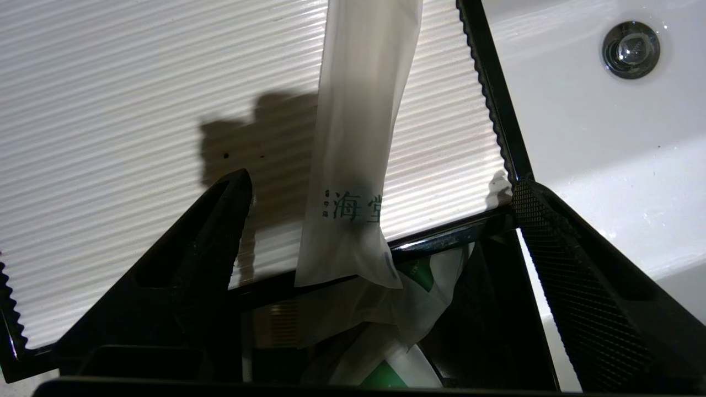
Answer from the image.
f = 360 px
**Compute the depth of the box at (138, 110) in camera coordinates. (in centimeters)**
13.8 cm

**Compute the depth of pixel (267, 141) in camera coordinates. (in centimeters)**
13.9 cm

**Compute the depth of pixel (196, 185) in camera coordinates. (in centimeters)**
13.9 cm

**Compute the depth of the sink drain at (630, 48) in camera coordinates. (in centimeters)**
35.3 cm

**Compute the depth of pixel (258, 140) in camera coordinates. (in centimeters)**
13.9 cm

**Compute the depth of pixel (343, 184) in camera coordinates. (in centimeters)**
11.8 cm

